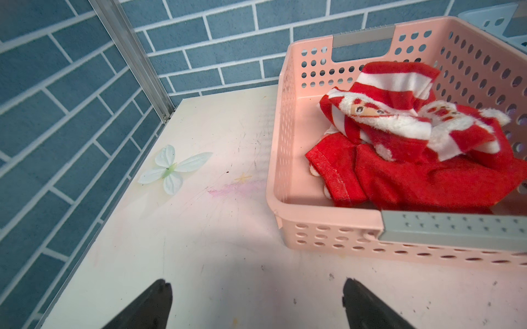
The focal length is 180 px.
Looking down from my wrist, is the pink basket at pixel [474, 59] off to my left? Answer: Nope.
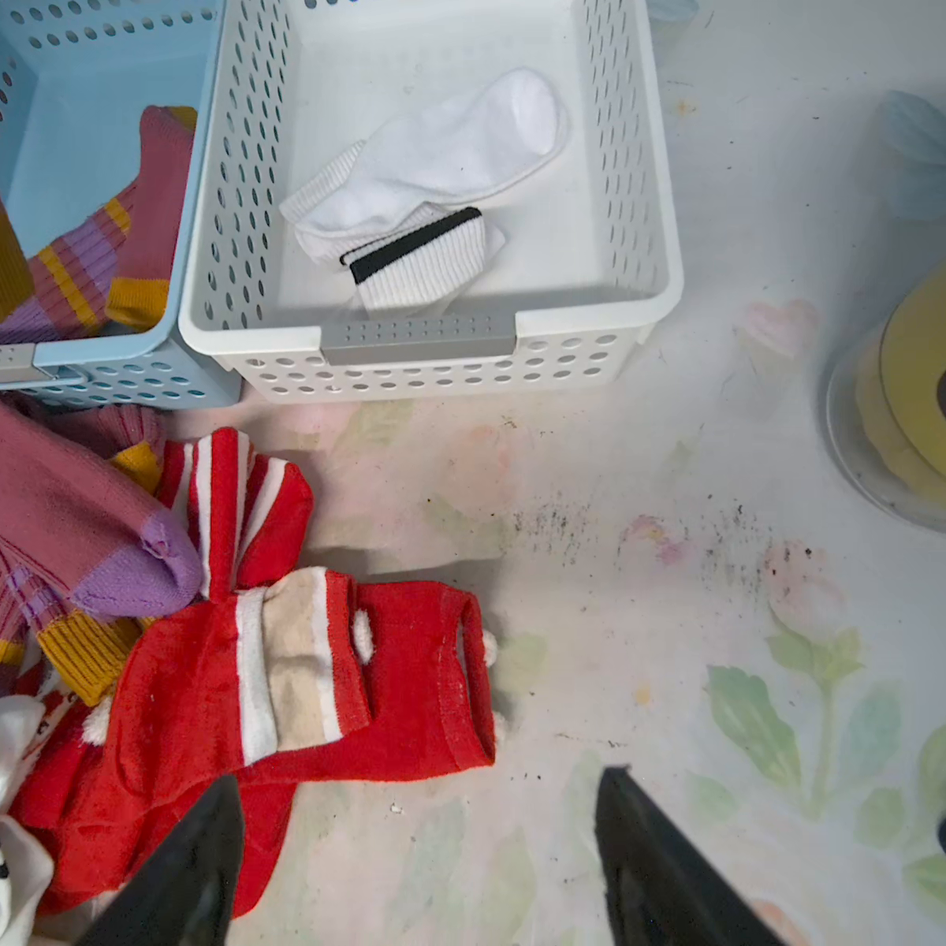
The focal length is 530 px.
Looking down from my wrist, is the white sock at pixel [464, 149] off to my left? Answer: Nope.
